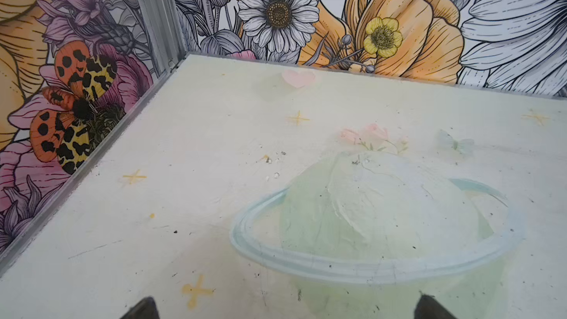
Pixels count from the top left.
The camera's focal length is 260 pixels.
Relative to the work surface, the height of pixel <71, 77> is 41 millimetres.
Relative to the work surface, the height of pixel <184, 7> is 52 millimetres.
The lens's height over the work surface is 213 millimetres.
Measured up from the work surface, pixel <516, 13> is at 89 millimetres.
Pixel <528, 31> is 70 millimetres above the work surface.
